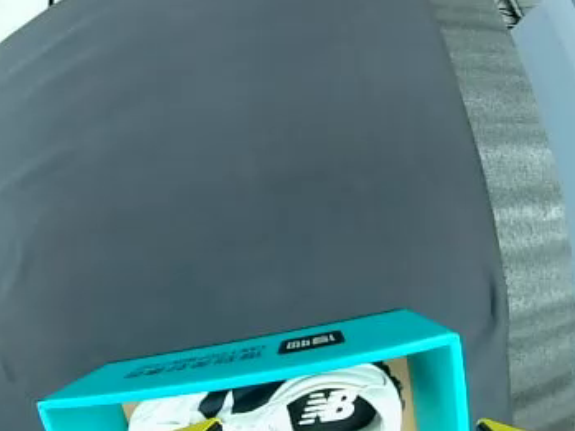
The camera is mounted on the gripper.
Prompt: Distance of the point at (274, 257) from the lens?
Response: 367 millimetres.

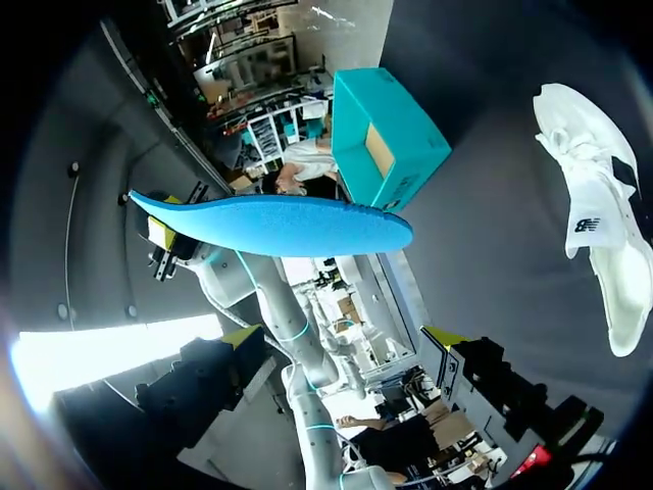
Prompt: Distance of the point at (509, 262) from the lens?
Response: 315 millimetres.

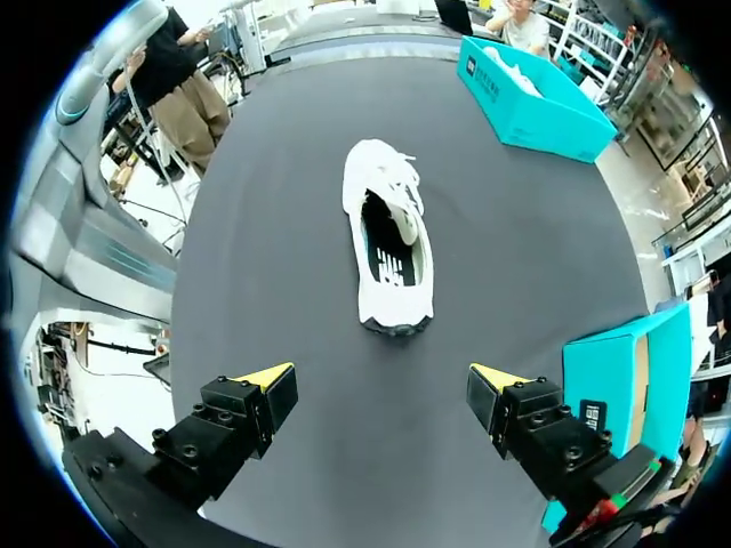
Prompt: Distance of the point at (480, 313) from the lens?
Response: 300 millimetres.

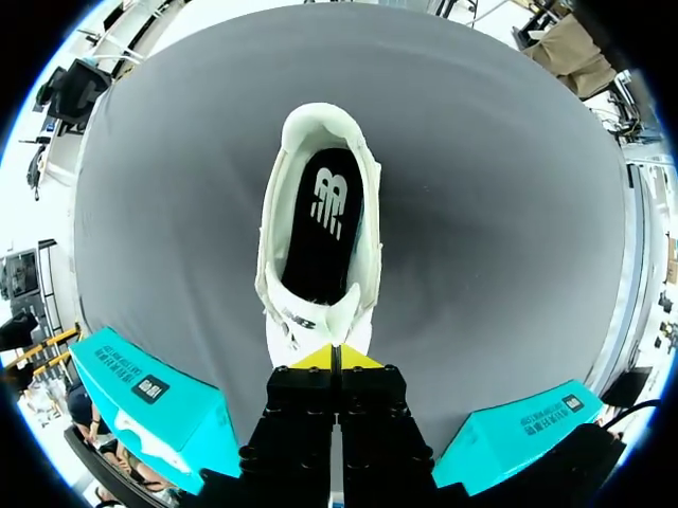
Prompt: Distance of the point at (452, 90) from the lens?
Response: 195 millimetres.

